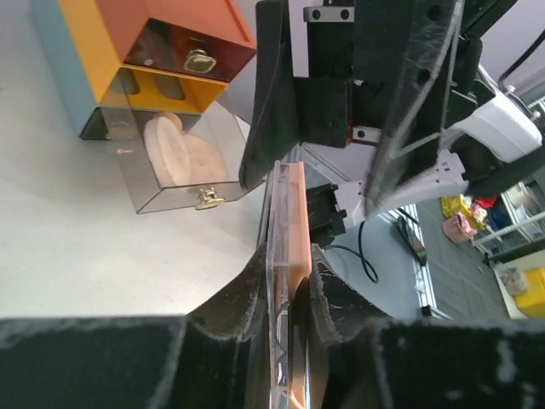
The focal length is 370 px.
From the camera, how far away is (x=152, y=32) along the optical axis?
1.277 feet

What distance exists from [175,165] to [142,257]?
138 mm

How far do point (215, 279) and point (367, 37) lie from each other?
16.20 inches

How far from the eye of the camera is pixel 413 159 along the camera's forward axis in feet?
0.739

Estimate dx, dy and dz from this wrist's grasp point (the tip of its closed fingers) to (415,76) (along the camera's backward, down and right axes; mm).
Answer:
(-44, -88, 70)

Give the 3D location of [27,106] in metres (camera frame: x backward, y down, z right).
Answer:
(-0.480, -0.125, -0.310)

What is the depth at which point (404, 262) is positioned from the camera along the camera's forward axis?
959mm

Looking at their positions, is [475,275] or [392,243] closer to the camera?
[392,243]

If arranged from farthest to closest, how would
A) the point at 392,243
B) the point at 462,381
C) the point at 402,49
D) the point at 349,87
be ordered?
the point at 392,243, the point at 349,87, the point at 402,49, the point at 462,381

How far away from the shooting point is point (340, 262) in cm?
76.2

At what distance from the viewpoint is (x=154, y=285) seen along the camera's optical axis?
477 mm

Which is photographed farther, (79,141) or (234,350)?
(79,141)

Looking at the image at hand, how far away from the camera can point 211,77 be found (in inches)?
19.47

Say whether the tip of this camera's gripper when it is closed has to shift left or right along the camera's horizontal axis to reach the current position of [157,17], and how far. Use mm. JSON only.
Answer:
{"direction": "left", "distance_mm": 123}

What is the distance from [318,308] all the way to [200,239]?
1.618 ft

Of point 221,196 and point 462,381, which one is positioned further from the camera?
point 221,196

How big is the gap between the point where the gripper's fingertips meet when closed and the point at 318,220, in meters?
0.410

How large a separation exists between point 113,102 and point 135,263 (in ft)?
0.648

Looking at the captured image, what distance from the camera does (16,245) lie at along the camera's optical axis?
1.310 ft

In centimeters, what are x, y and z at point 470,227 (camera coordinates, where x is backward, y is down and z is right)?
(-375.1, 24.0, 210.4)

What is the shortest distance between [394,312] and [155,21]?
2.397ft

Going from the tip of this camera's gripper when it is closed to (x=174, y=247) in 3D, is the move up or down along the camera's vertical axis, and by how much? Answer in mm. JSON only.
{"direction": "down", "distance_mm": 42}

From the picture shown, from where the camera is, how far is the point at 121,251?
47.0 cm

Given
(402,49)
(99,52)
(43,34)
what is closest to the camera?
(402,49)

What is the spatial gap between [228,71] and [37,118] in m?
0.250

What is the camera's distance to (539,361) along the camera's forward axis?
0.030 metres

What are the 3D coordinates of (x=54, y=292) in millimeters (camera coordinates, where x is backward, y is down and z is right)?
(-401, 94, -231)
